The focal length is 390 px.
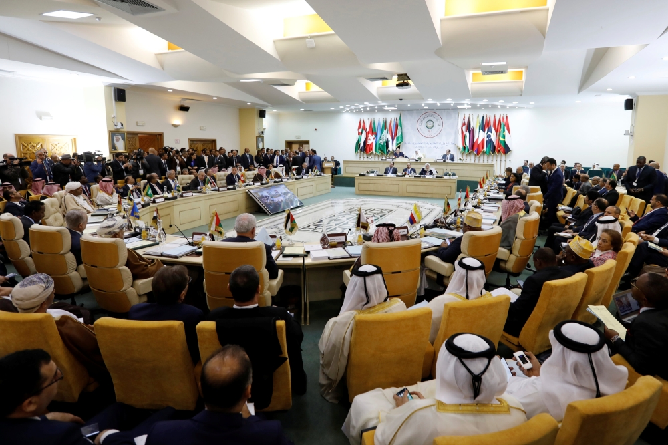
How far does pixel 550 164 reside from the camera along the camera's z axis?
741 centimetres

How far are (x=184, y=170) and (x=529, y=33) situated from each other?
883 cm

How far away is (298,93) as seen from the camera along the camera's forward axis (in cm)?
1567

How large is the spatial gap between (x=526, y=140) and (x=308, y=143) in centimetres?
1048

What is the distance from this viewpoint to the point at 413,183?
13.2 metres

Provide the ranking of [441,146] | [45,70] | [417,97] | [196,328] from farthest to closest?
[441,146]
[417,97]
[45,70]
[196,328]

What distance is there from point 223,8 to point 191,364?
20.8ft

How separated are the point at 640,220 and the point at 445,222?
257cm

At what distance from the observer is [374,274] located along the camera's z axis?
231 centimetres

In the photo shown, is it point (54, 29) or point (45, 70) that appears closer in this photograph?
point (54, 29)

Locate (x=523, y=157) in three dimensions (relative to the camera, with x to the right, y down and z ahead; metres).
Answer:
(8.32, -2.86, 17.28)

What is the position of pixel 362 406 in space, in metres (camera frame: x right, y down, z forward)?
(0.14, 0.88, 1.88)

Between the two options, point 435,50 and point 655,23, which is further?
point 435,50

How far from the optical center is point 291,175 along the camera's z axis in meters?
12.3

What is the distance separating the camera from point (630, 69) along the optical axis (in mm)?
8133

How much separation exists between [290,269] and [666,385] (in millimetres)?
3113

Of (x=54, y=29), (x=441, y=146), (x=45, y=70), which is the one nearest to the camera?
(x=54, y=29)

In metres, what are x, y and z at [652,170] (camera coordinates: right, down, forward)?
(6.27, -1.03, 7.74)

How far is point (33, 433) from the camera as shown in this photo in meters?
1.24

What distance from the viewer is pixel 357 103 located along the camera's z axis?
52.9 ft

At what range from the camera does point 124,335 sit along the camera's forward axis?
1.96 meters

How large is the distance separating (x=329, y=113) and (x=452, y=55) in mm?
13111

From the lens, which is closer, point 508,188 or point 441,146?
point 508,188
